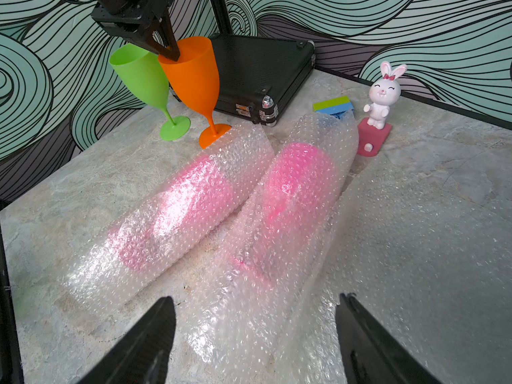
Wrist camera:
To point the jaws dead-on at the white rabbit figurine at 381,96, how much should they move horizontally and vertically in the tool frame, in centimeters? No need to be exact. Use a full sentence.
To center the white rabbit figurine at 381,96 on the tool axis, the gripper moves 20 cm to the right and 4 cm up.

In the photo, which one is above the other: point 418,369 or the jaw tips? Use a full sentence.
The jaw tips appear above point 418,369 in the photo.

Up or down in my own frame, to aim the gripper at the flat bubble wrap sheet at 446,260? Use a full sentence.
In the tool frame, pointing straight at the flat bubble wrap sheet at 446,260 requires the gripper to move down.

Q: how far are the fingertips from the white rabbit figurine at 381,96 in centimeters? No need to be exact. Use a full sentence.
From the end effector fingertips to the white rabbit figurine at 381,96 it is 36 cm.

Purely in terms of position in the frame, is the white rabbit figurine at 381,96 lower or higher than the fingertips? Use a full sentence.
The white rabbit figurine at 381,96 is higher in the frame.

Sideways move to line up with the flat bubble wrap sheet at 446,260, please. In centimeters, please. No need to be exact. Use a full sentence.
Centering the tool tip on the flat bubble wrap sheet at 446,260 calls for a sideways translation of 23 cm to the right.

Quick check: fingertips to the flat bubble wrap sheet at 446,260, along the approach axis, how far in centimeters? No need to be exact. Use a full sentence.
Projected onto the approach axis, the distance from the fingertips to the flat bubble wrap sheet at 446,260 comes to 14 cm.

